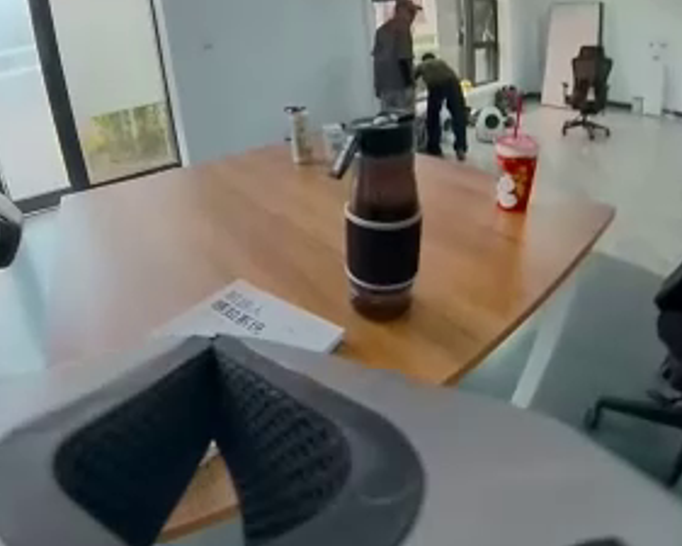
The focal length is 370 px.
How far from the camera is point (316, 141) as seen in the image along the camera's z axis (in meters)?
1.08

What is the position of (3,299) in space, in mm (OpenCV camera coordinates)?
(-1944, 311, 1643)

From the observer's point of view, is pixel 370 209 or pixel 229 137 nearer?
pixel 370 209

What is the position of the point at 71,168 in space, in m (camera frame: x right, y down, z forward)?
(-2.290, -0.798, 2.491)

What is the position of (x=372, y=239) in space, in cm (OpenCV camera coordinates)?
(3.7, -3.8, 44.1)

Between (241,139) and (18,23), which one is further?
(241,139)

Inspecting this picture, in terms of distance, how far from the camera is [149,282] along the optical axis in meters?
0.57

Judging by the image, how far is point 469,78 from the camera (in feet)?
17.93

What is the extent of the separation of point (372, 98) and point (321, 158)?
3.34 m

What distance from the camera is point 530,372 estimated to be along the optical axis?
3.370ft

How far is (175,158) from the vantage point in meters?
3.16

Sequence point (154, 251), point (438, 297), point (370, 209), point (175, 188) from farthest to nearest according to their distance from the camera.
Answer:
point (175, 188), point (154, 251), point (438, 297), point (370, 209)

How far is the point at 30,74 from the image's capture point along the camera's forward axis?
190.2cm

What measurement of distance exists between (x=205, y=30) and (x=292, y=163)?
7.745ft

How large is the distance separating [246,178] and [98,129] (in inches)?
100.23

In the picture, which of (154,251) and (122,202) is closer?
(154,251)

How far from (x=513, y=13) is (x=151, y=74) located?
19.451ft

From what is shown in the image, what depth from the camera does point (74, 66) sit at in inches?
83.15

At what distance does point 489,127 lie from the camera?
4.62 metres

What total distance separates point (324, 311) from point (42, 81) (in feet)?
10.32

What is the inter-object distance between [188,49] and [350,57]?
1843 millimetres

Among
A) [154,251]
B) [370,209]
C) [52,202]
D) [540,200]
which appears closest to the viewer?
[370,209]

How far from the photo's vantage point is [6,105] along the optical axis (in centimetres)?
188.7
